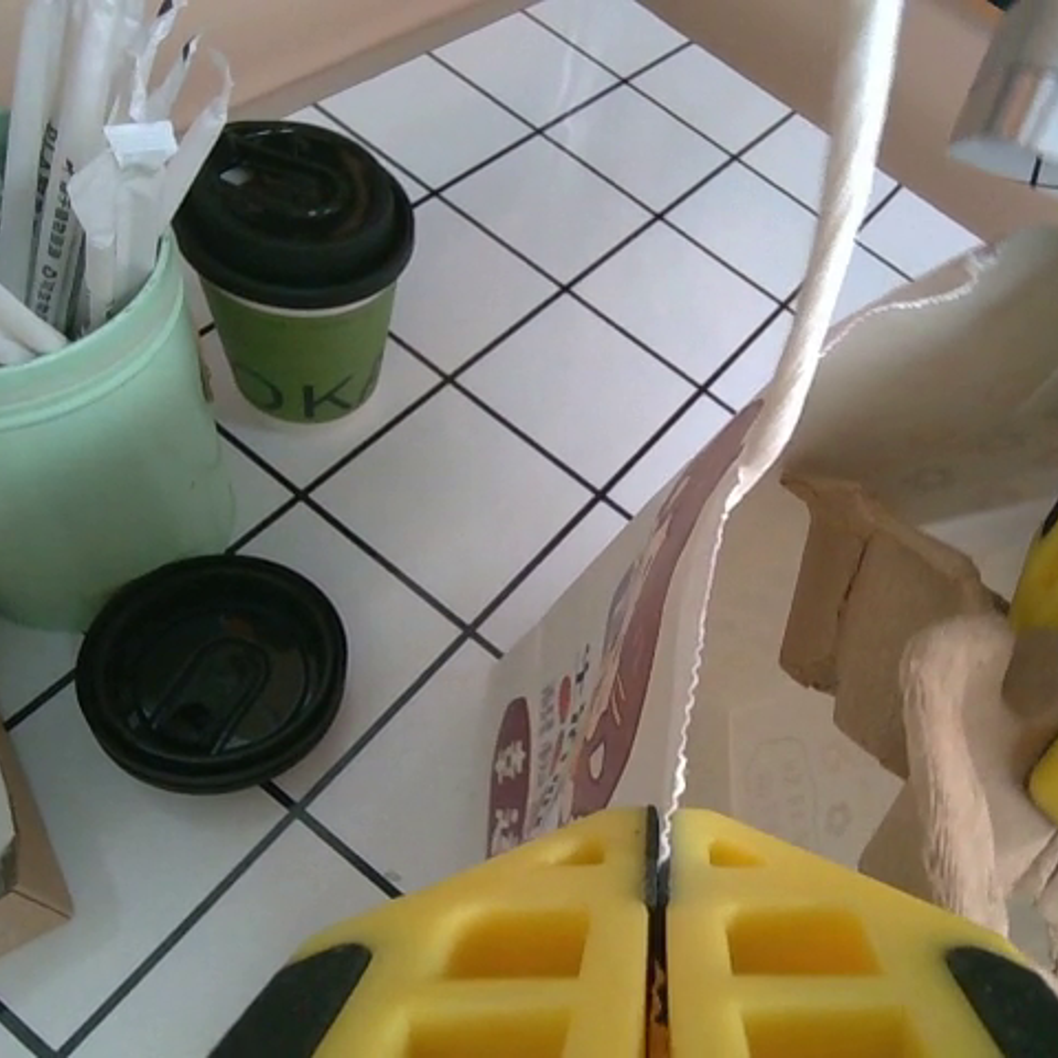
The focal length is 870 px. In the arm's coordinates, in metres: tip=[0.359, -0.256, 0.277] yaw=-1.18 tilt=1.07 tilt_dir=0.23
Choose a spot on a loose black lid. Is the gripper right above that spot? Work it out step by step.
Loose black lid: pixel (212, 668)
Spot straight below the gripper: (448, 1029)
Offset right in the image ~ -0.105 m
Offset up in the image ~ 0.116 m
Image right, in the arm's axes = (cos(yaw), sin(yaw)) = (cos(-1.18), sin(-1.18)) = (0.381, -0.925)
Image up, in the arm's axes = (-sin(yaw), cos(yaw)) = (0.925, 0.381)
Move = offset right * image right + offset up * image up = -0.105 * (0.381, -0.925) + 0.116 * (0.925, 0.381) = (0.067, 0.141) m
Target = tip + move = (0.359, -0.256) + (0.067, 0.141) = (0.426, -0.115) m
Length of the move = sqrt(0.067**2 + 0.141**2) = 0.156 m
Lined up (within 0.02 m)? 0.156 >= 0.02, so no
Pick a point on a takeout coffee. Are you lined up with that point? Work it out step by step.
Takeout coffee: pixel (294, 265)
Spot straight below the gripper: (448, 1029)
Offset right in the image ~ -0.095 m
Offset up in the image ~ 0.229 m
Image right, in the arm's axes = (cos(yaw), sin(yaw)) = (cos(-1.18), sin(-1.18)) = (0.381, -0.925)
Image up, in the arm's axes = (-sin(yaw), cos(yaw)) = (0.925, 0.381)
Move = offset right * image right + offset up * image up = -0.095 * (0.381, -0.925) + 0.229 * (0.925, 0.381) = (0.176, 0.175) m
Target = tip + move = (0.359, -0.256) + (0.176, 0.175) = (0.535, -0.081) m
Length of the move = sqrt(0.176**2 + 0.175**2) = 0.248 m
Lined up (within 0.02 m)? 0.248 >= 0.02, so no
